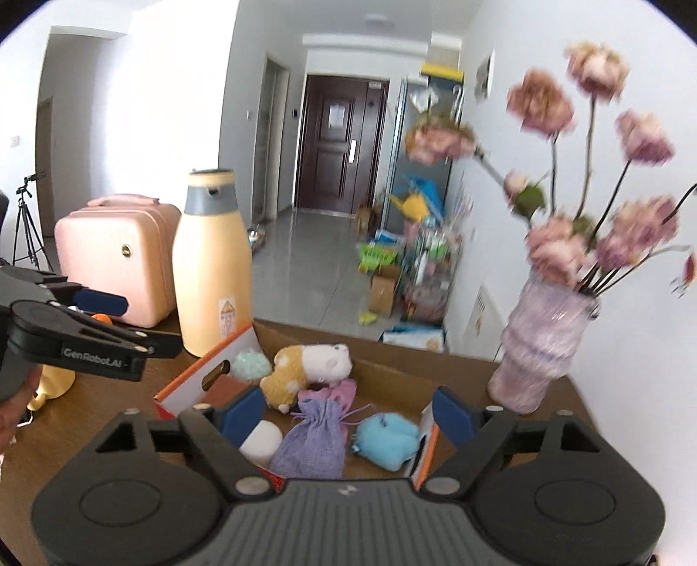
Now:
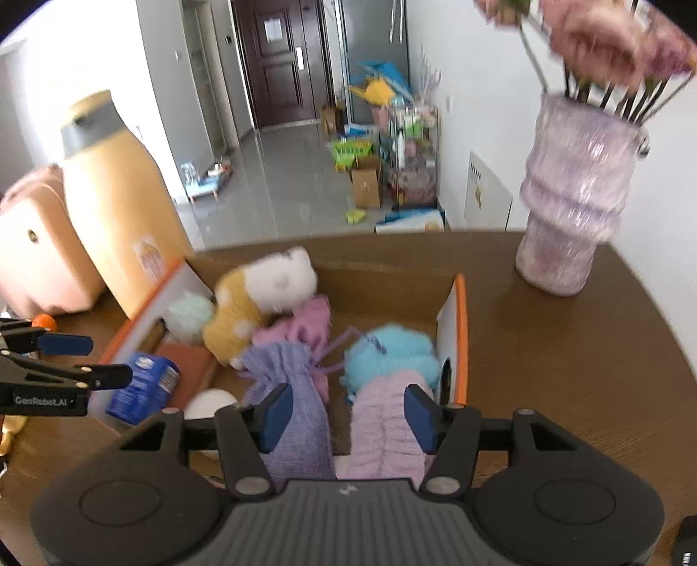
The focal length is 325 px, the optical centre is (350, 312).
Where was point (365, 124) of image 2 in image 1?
[395, 233]
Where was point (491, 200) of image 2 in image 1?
[488, 331]
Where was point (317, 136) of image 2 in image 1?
[348, 231]
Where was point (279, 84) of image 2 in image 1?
[327, 171]
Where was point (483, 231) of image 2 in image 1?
[470, 358]
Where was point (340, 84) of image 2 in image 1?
[381, 188]
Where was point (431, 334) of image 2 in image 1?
[416, 421]
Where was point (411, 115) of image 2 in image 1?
[438, 239]
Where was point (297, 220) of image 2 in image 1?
[312, 307]
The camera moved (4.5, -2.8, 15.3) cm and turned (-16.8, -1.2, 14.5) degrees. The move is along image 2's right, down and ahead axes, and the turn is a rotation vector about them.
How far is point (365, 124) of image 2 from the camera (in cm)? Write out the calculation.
In image 1: (395, 233)
Lens distortion: too large to triangulate
Estimated depth ≈ 246.1 cm
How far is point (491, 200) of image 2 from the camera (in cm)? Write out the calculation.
In image 1: (488, 331)
Lens distortion: too large to triangulate
Estimated depth ≈ 103.2 cm
